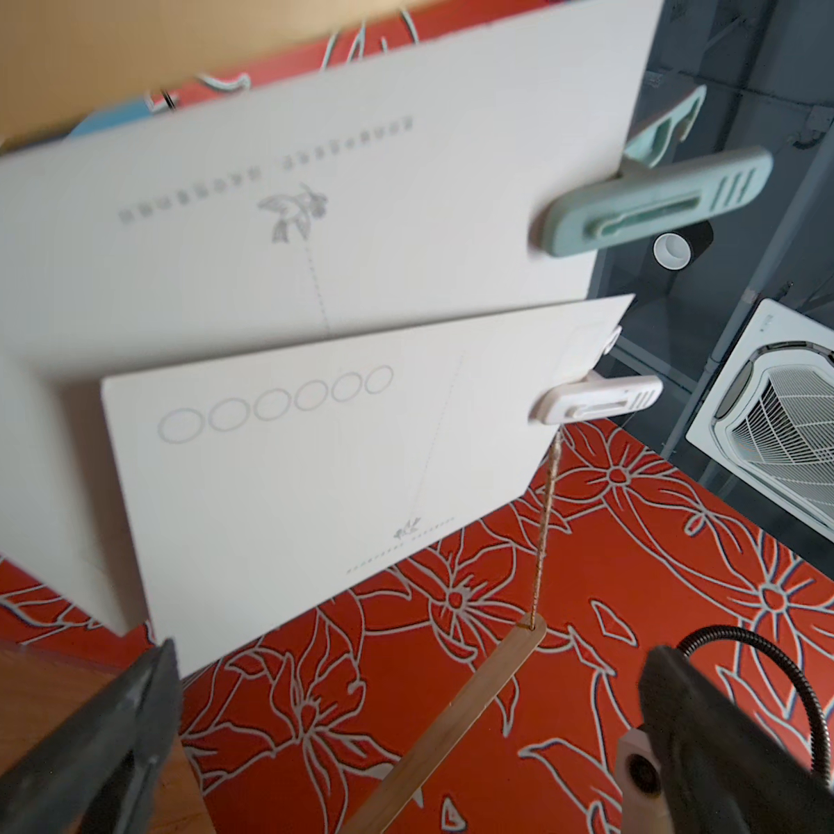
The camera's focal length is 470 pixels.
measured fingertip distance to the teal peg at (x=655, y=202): 4.3 in
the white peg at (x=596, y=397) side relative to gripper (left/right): right
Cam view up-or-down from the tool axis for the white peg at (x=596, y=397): up
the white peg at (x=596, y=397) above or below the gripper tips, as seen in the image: above
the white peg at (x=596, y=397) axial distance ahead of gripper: 3.4 in
